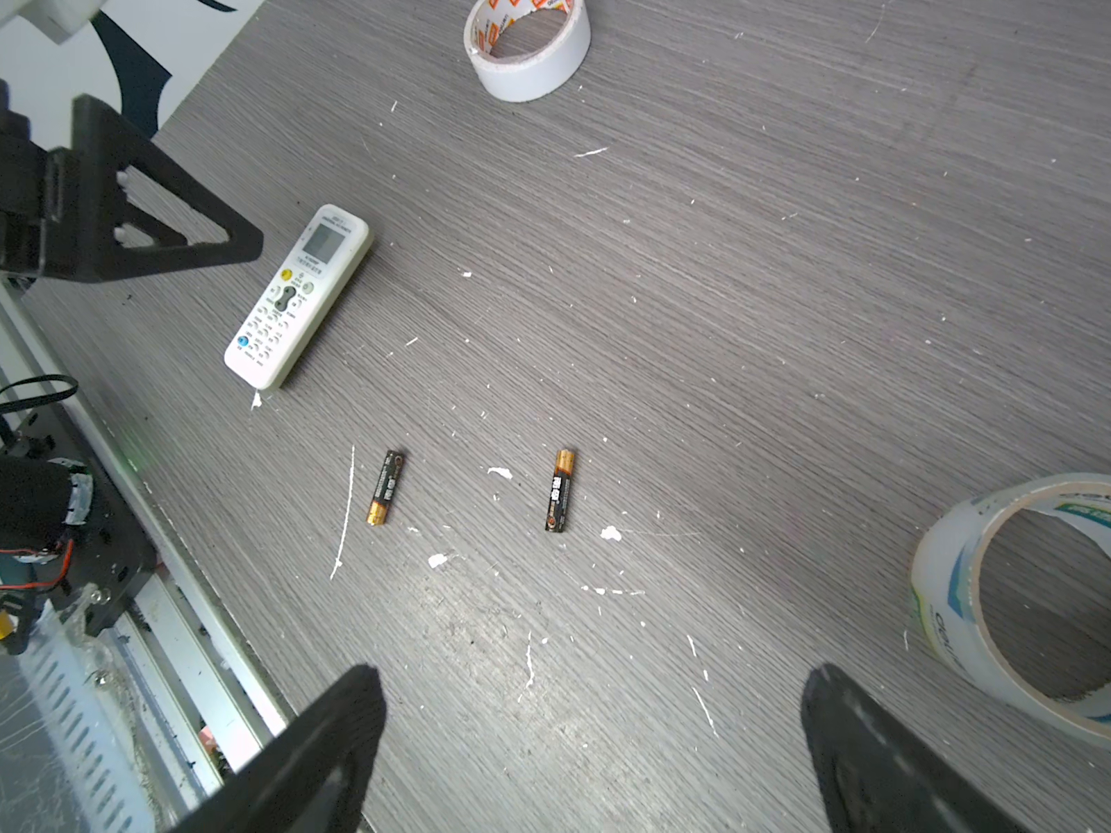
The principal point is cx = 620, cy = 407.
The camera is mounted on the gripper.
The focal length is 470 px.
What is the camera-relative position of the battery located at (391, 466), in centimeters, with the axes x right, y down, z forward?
-12.6, 2.6, 29.2

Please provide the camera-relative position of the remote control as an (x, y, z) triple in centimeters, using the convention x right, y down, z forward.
-19.5, -10.2, 33.1

